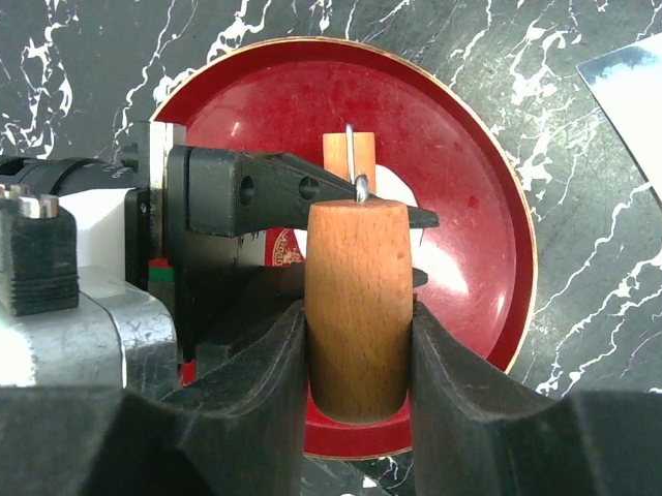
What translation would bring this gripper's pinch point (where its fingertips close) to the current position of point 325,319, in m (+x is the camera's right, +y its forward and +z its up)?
(-0.005, -0.030, 0.000)

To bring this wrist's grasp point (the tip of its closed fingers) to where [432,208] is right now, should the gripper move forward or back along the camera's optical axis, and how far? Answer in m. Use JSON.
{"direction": "forward", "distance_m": 0.147}

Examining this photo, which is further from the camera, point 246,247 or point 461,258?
point 461,258

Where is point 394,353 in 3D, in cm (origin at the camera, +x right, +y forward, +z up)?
(1.7, 11.8, -2.8)

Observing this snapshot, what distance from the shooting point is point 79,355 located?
7.0 cm

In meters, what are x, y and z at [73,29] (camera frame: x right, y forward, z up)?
(-0.192, 0.350, 0.164)

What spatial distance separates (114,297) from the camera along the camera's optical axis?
0.080 meters

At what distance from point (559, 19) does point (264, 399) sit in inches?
10.93

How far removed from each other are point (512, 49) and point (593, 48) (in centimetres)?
4.5

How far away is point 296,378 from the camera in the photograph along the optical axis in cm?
10.5

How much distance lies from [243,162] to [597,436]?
10.7 cm

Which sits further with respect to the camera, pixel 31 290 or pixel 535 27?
pixel 535 27

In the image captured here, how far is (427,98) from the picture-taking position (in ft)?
0.916

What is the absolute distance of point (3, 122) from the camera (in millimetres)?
392

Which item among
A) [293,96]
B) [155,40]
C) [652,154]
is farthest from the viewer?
[155,40]

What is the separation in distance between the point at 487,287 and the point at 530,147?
0.095 metres

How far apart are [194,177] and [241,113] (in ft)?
0.692

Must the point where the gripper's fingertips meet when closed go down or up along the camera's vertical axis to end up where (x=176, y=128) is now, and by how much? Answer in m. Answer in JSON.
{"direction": "up", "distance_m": 0.051}

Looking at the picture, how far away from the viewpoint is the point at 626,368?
0.942 feet

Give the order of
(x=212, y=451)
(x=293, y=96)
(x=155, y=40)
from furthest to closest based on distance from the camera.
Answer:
(x=155, y=40)
(x=293, y=96)
(x=212, y=451)

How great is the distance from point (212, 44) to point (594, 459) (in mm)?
343

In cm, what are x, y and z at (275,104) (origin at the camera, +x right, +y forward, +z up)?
(-3.7, 30.9, 9.7)

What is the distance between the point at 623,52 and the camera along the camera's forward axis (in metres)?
0.244

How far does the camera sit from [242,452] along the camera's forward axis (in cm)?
6.1

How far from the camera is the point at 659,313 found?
272 mm

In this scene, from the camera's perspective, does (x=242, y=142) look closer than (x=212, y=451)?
No

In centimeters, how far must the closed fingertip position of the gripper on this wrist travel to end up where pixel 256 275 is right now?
5.8
